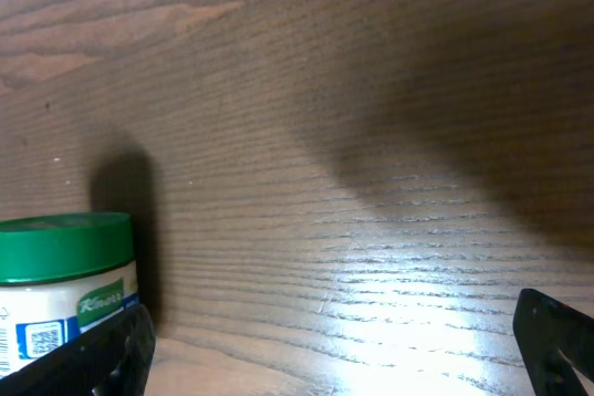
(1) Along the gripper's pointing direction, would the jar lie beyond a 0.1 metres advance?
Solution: no
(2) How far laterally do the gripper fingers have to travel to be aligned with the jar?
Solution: 0.119 metres to the left
